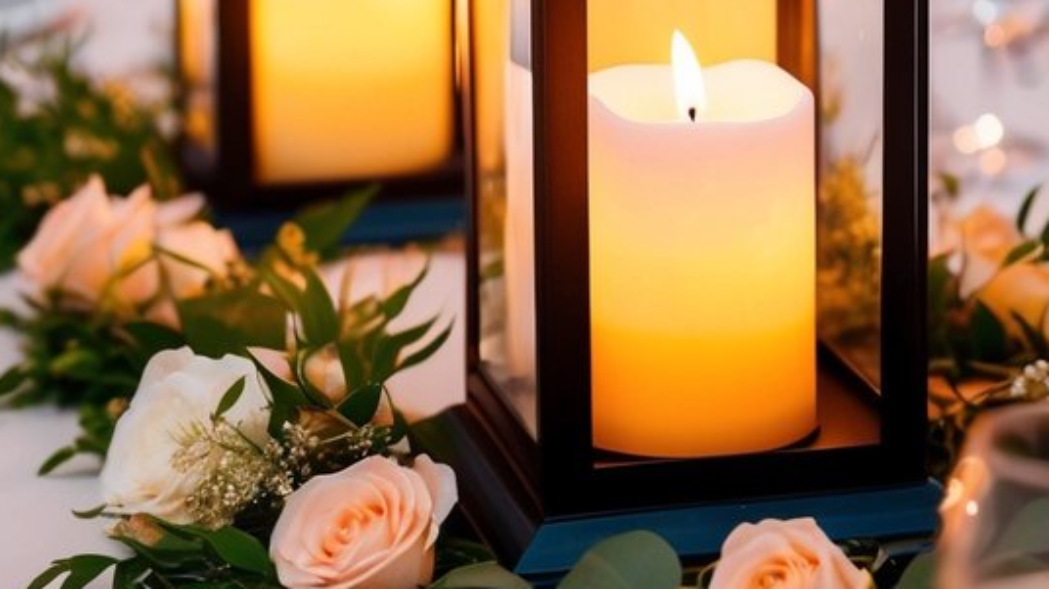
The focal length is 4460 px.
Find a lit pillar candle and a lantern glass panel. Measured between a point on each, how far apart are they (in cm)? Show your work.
Lit pillar candle: at (699, 259), depth ≈ 158.7 cm
Lantern glass panel: at (500, 45), depth ≈ 166.8 cm
Gap across the image ≈ 10.1 cm
Depth gap = 166.8 - 158.7 = 8.1 cm
Distance = sqrt(gap across the image^2 + depth gap^2) = sqrt(10.1^2 + 8.1^2) = 12.9 cm
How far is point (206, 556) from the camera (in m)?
1.576
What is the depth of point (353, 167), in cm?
193.1
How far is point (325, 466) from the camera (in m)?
1.601
